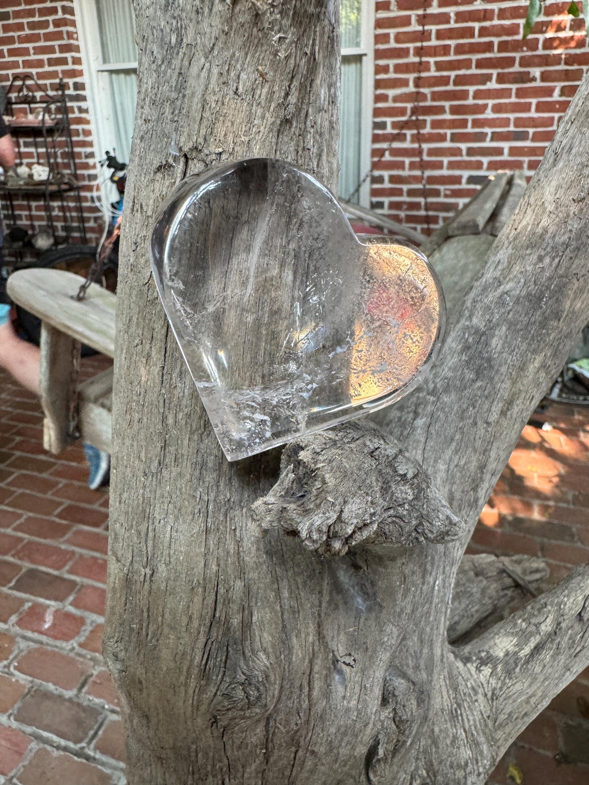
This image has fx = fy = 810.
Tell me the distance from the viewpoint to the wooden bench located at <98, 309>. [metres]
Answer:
about 2.155 metres
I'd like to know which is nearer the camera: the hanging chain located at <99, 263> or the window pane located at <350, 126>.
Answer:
the hanging chain
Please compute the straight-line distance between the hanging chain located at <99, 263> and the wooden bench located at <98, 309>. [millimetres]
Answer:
about 126 millimetres
